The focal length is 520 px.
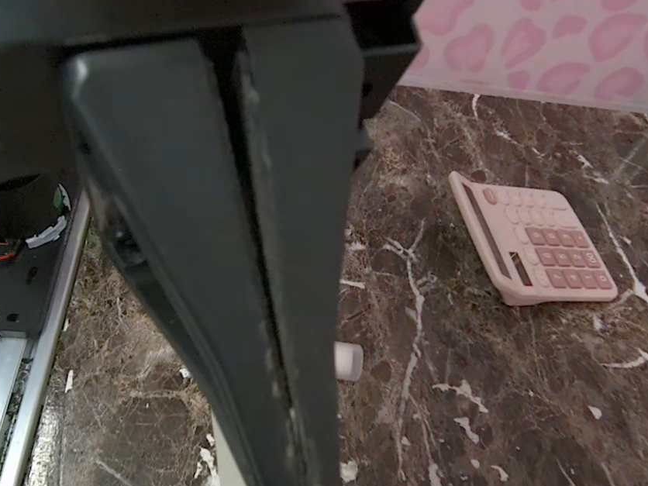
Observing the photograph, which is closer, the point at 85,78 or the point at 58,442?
the point at 85,78

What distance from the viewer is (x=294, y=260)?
0.081 m

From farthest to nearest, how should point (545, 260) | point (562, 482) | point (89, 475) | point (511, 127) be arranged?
point (511, 127), point (545, 260), point (562, 482), point (89, 475)

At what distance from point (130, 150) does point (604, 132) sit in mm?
687

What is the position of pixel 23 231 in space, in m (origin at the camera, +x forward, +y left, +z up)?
(0.385, 0.233, 0.008)

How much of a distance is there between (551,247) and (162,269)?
47.4 centimetres

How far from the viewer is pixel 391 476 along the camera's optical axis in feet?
1.182

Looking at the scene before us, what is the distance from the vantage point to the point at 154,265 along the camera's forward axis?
0.242 ft

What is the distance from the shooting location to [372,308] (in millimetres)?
437

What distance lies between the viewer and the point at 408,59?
11.6 centimetres

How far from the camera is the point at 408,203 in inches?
20.36

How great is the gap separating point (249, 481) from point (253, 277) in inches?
1.22

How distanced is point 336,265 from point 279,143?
20 millimetres

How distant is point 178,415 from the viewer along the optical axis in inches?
13.90

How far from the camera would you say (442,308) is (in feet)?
1.483

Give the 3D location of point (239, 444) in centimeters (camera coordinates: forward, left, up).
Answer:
(8.1, 1.4, -3.0)

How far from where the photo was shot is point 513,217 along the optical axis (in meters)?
0.499

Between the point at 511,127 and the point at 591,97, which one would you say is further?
the point at 591,97

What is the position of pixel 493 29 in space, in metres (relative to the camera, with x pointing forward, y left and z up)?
(0.683, -0.208, 0.249)

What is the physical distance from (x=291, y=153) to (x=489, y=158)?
1.758 feet

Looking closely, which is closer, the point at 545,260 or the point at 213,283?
the point at 213,283

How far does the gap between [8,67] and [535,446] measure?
1.367ft

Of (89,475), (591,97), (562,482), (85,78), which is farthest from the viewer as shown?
(591,97)
